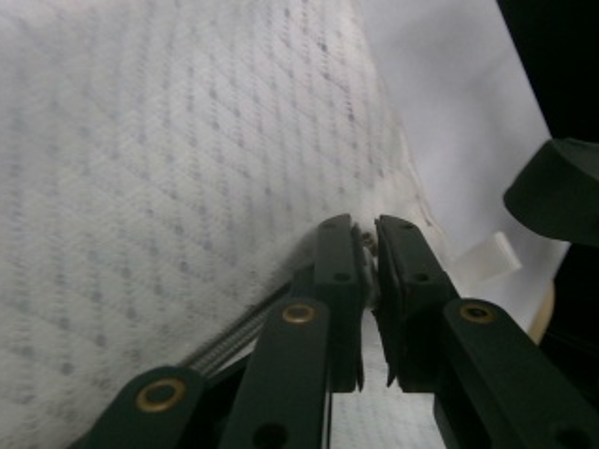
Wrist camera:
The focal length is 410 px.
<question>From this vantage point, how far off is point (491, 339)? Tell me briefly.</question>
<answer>Point (491, 339) is at a depth of 6.0 centimeters.</answer>
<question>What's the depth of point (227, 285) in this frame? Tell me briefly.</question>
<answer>The z-distance from the camera to point (227, 285) is 10.0 centimeters.</answer>
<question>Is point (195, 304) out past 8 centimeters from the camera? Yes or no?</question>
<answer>Yes</answer>
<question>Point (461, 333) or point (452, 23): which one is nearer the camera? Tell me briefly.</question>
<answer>Between point (461, 333) and point (452, 23), the one closer to the camera is point (461, 333).</answer>
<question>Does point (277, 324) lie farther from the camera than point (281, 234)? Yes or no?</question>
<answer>No</answer>
